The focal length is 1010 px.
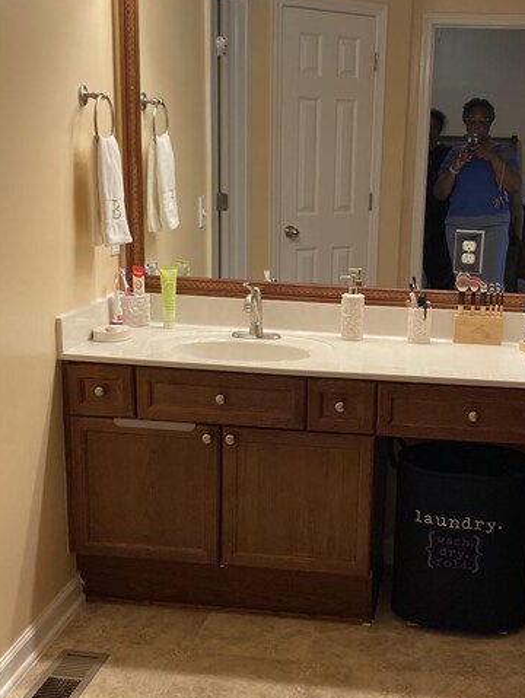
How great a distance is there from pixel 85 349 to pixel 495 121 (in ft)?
4.68

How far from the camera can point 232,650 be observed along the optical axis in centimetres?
288

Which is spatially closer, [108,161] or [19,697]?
[19,697]

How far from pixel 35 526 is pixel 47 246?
2.56 ft

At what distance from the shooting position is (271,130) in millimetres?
3294

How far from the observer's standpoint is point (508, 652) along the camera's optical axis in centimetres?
287

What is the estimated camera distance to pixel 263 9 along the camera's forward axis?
324 cm

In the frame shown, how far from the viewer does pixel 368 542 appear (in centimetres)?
292

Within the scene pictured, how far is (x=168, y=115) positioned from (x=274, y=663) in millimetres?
1771

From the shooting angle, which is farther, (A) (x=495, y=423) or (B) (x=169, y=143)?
(B) (x=169, y=143)

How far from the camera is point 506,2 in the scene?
307 centimetres

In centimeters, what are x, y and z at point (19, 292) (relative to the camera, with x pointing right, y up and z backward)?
(-63, 14, -268)

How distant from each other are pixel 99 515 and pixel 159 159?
118cm

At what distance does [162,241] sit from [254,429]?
0.84m

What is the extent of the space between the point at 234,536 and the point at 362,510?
399mm

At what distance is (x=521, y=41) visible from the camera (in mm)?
3078

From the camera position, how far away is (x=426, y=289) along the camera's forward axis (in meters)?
3.26

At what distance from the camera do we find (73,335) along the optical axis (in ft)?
9.93

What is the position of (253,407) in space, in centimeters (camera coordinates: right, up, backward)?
(-3, -17, -292)

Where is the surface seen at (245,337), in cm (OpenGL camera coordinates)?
(-5, 4, -329)
